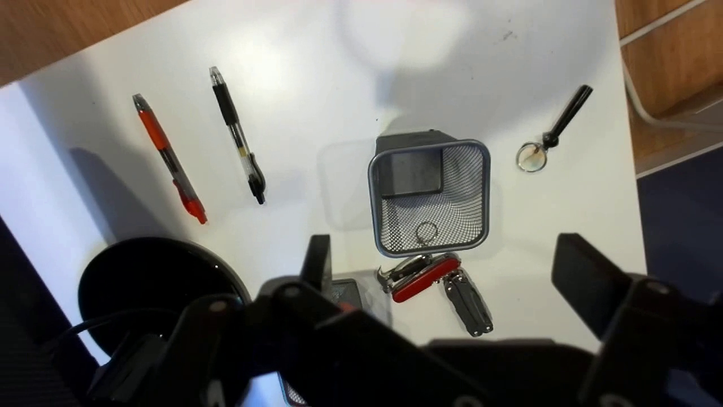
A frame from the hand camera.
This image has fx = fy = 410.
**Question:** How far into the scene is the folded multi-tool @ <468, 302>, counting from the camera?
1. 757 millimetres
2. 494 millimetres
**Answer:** 2.

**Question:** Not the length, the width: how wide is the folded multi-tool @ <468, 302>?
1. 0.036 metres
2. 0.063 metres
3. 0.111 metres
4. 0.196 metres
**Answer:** 1.

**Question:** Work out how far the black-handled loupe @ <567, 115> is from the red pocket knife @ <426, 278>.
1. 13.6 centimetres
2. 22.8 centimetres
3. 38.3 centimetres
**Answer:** 2.

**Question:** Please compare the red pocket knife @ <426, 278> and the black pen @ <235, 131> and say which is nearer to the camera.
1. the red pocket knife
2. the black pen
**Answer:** 2.

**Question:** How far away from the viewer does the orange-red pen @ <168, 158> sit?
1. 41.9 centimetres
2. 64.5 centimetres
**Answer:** 1.

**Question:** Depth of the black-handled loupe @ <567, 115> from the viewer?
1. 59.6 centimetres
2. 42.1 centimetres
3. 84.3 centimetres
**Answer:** 2.

